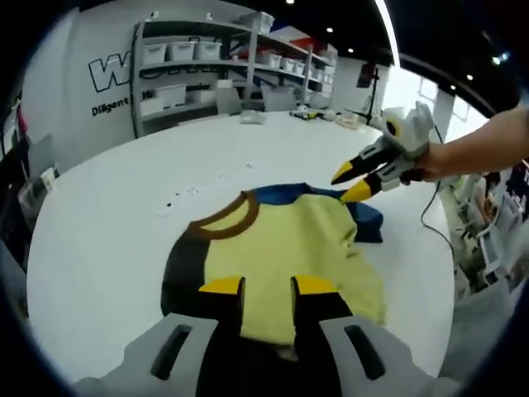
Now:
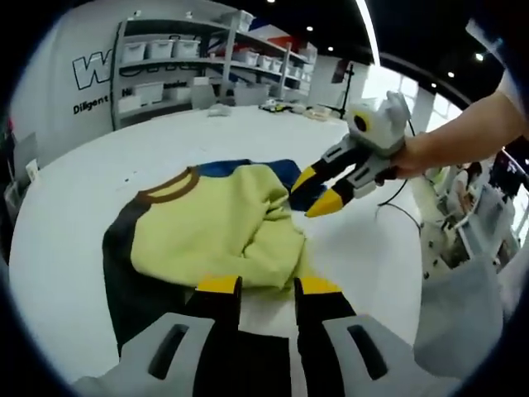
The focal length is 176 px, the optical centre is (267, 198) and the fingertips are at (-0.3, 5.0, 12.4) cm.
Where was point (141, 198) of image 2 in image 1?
[196, 232]
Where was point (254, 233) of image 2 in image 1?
[340, 277]
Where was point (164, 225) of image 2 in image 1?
[234, 269]
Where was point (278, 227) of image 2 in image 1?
[355, 266]
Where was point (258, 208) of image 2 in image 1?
[339, 250]
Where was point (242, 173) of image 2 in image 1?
[310, 205]
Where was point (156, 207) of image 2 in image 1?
[217, 244]
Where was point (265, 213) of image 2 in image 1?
[346, 255]
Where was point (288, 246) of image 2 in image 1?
[372, 289]
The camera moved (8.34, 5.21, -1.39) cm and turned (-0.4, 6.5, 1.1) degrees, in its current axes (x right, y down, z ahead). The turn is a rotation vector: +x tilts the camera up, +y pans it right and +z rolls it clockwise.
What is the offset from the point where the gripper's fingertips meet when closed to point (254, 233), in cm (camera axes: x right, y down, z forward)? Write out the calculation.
In image 1: (340, 277)
Lens distortion: too large to triangulate
Depth ≈ 21.0 cm
Right of the camera ≈ -1.7 cm
Down from the camera ≈ 4.3 cm
Offset = (right, down, depth) - fingertips = (-1.7, 4.3, 21.0) - (-0.3, 5.0, 12.4) = (-1.4, -0.7, 8.6) cm
Would closing now pinch that exact spot? no
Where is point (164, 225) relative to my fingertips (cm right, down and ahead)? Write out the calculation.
In image 1: (234, 269)
Lens distortion: too large to triangulate
Depth ≈ 21.8 cm
Right of the camera ≈ -14.9 cm
Down from the camera ≈ 3.9 cm
Offset = (right, down, depth) - fingertips = (-14.9, 3.9, 21.8) - (-0.3, 5.0, 12.4) = (-14.6, -1.1, 9.4) cm
Would closing now pinch that exact spot? no
